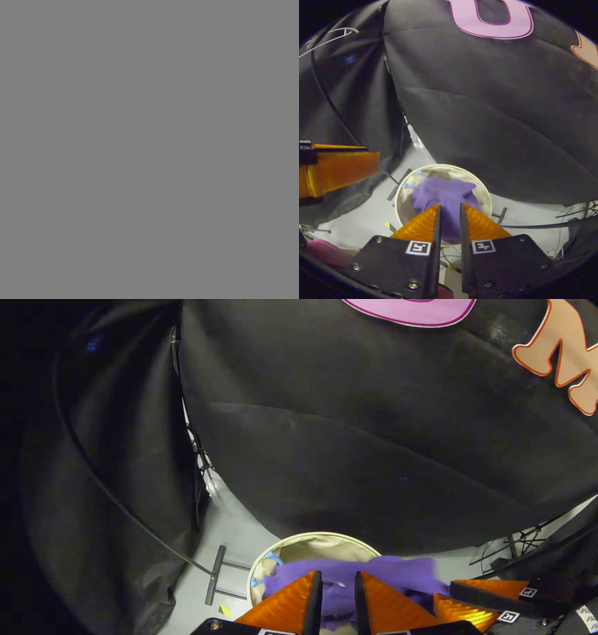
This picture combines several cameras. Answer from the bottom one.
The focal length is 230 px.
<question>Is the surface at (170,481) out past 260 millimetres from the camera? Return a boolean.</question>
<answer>True</answer>
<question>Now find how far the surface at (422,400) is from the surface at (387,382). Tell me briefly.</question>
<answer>I'd say 78 millimetres.</answer>
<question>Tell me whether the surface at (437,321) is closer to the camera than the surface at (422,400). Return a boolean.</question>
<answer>True</answer>
